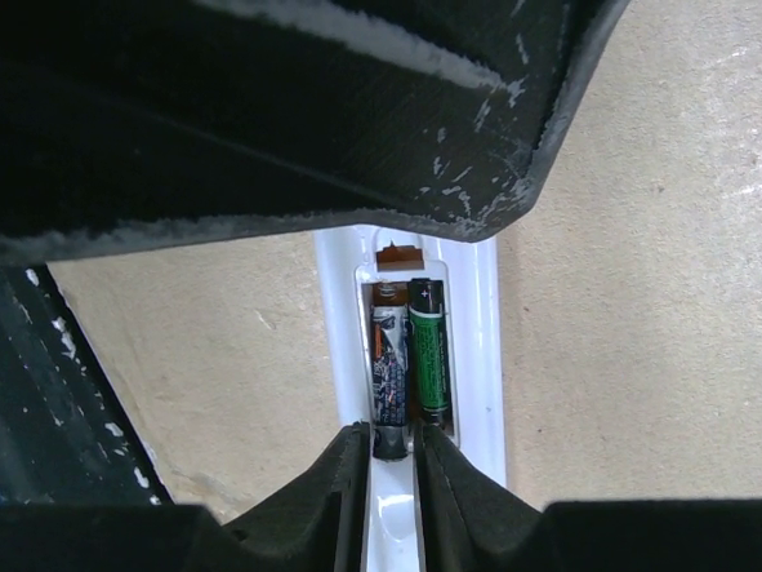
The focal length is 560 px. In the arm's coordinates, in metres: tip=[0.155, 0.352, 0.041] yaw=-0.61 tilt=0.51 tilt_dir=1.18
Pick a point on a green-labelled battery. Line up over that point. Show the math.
Green-labelled battery: at (428, 345)
Where the gripper would land: (395, 407)
Gap right in the picture ≈ 0.009 m
Gap up in the picture ≈ 0.017 m
Picture right, in the arm's axes = (cos(yaw), sin(yaw)) = (cos(-0.61), sin(-0.61)) = (0.820, -0.573)
Picture up, in the arm's axes = (-sin(yaw), cos(yaw)) = (0.573, 0.820)
Move = gap right * picture right + gap up * picture up = 0.009 * (0.820, -0.573) + 0.017 * (0.573, 0.820) = (0.017, 0.009) m
Goal = tip + move = (0.155, 0.352) + (0.017, 0.009) = (0.172, 0.361) m
Length of the move = sqrt(0.017^2 + 0.009^2) = 0.019 m
Lined up before the move (within 0.02 m)? 0.019 < 0.02, so yes
